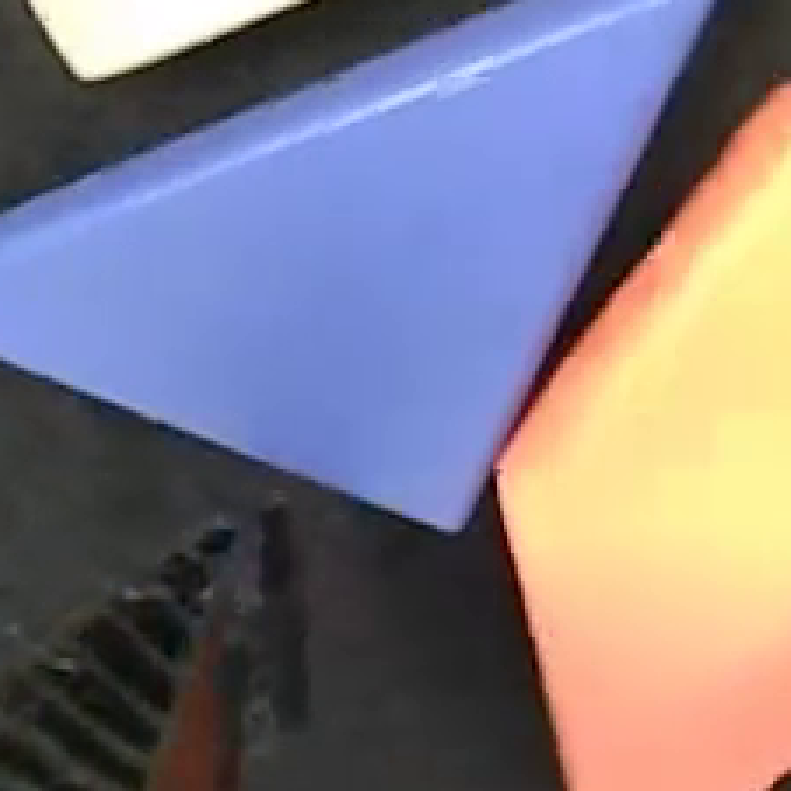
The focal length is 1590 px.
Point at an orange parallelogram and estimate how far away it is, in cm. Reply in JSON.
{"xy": [684, 477], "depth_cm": 11.5}
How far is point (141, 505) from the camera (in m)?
0.133
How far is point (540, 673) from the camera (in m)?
0.135
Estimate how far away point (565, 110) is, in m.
0.103
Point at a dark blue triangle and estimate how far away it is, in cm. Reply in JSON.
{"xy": [323, 285], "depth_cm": 11.2}
